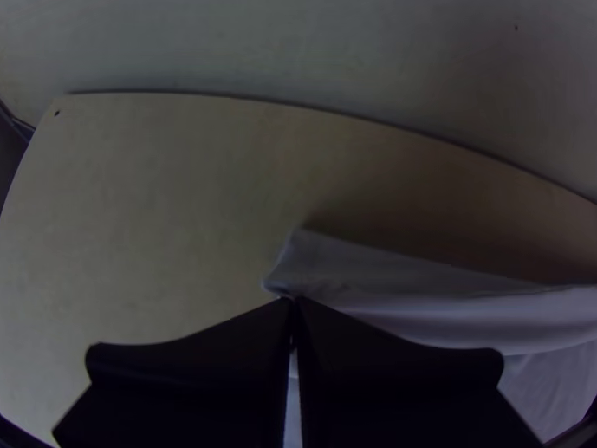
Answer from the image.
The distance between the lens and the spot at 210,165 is 23 centimetres.
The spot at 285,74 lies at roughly 25 centimetres from the camera.
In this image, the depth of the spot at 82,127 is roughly 23 centimetres.
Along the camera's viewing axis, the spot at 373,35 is 20 centimetres out.
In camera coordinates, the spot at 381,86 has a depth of 25 centimetres.
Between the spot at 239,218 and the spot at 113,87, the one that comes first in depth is the spot at 239,218.
